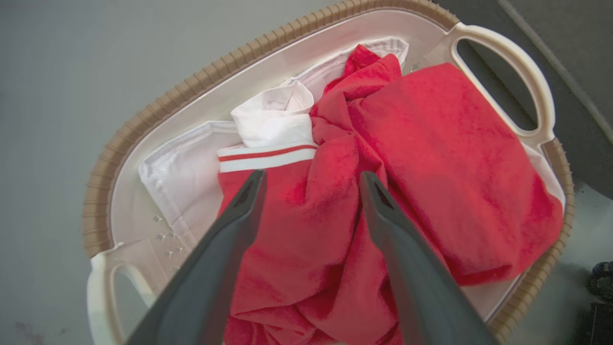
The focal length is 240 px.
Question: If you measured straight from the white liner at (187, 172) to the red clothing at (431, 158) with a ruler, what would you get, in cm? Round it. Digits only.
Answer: 17

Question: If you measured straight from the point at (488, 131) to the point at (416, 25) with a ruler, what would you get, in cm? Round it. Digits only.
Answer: 11

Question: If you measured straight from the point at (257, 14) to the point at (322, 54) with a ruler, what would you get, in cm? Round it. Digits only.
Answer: 20

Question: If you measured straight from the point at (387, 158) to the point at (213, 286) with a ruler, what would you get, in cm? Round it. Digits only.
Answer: 11

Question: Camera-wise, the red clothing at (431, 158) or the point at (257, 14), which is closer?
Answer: red clothing at (431, 158)

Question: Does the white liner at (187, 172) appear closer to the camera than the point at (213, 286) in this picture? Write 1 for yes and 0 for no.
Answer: 0

